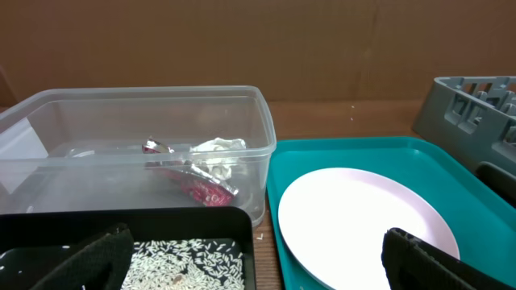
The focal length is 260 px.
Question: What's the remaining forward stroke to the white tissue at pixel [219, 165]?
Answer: 5.8in

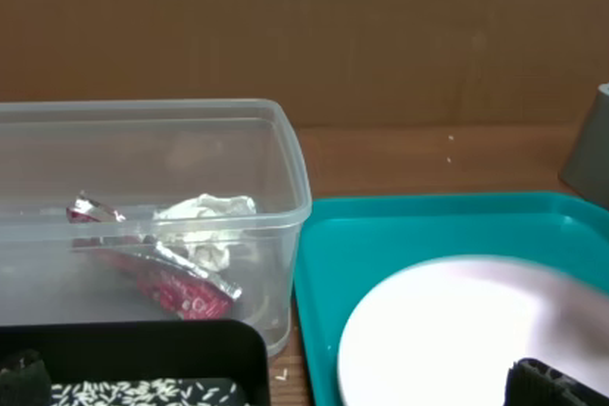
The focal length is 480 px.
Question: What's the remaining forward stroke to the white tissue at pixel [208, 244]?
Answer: 5.8in

